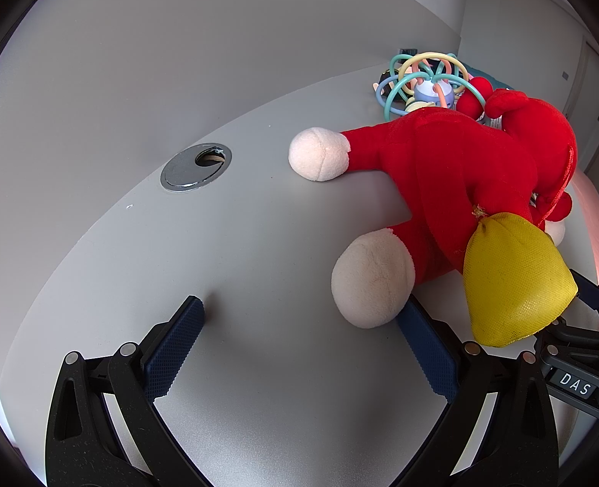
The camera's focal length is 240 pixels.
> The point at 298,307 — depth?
12.8 centimetres from the camera.
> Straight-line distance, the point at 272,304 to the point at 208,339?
Estimated: 4.3 centimetres.
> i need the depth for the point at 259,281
It's roughly 13.8 centimetres from the lens.
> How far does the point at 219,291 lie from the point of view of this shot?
13.5 centimetres, roughly.
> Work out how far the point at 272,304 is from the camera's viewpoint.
Somewhere near 13.0 centimetres.
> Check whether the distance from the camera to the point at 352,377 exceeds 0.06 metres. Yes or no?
yes
